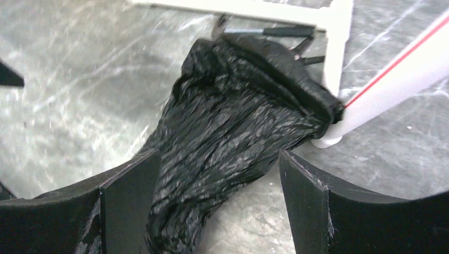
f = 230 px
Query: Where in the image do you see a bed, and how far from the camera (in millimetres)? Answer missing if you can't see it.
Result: missing
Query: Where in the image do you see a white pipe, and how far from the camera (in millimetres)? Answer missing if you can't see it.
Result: (x=386, y=84), 147 mm
